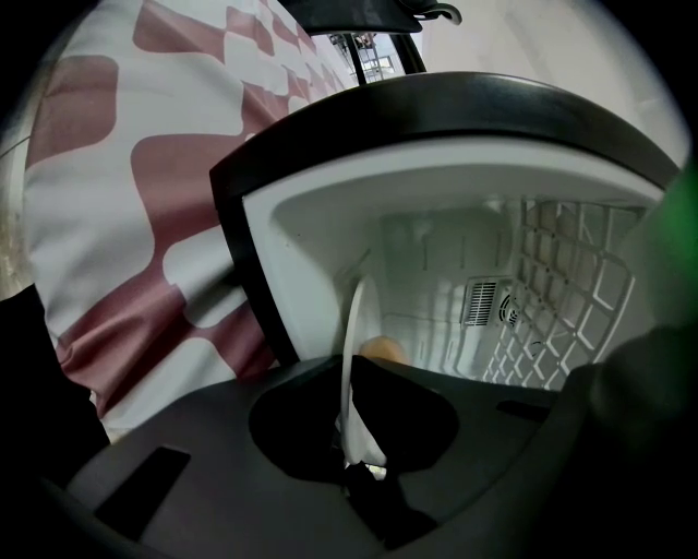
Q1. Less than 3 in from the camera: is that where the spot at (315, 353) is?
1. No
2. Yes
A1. 1. No

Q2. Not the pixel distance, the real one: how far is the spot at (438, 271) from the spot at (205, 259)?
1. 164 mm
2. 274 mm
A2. 2. 274 mm

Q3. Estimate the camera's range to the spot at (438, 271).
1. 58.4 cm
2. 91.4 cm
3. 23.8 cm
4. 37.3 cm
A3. 3. 23.8 cm

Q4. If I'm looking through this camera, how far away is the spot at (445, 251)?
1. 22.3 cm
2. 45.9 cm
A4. 1. 22.3 cm

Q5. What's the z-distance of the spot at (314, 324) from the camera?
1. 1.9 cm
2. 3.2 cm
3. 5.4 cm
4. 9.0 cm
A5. 4. 9.0 cm

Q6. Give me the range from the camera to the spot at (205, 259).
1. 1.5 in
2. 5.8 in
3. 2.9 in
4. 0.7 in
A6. 3. 2.9 in

